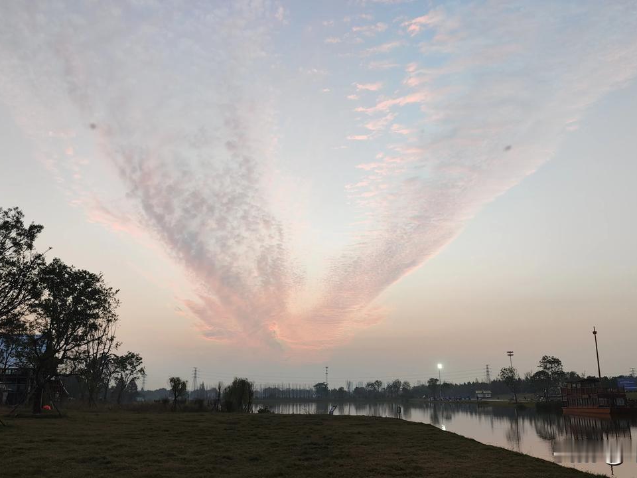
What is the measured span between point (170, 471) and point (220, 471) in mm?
1934

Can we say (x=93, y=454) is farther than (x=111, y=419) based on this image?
No

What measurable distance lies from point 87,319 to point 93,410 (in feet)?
37.6

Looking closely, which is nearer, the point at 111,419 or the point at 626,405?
the point at 111,419

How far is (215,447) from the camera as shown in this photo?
2393cm

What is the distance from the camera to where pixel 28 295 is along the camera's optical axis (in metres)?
35.1

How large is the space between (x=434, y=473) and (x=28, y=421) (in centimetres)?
3095

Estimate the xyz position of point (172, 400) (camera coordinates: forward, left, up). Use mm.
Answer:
(65830, 21293, -23620)

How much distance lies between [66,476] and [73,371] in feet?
171

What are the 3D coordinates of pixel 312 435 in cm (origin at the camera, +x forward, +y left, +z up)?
(2931, 40, -1284)

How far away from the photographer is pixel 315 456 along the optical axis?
2168cm

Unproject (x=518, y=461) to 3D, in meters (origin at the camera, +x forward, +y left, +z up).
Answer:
(20.53, -9.20, -10.22)

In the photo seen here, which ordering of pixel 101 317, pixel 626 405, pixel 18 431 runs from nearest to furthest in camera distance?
pixel 18 431
pixel 101 317
pixel 626 405

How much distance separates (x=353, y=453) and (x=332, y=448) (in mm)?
2100

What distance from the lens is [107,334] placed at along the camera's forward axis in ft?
223

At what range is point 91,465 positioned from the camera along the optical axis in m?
17.8

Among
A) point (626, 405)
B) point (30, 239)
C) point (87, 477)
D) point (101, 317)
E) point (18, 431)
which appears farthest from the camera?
point (626, 405)

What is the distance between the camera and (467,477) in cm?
1658

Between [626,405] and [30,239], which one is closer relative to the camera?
[30,239]

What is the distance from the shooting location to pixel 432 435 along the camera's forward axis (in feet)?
102

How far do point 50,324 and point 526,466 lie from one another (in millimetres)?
44968

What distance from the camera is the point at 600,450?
31.8m

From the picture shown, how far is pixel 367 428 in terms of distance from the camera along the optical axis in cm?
3475
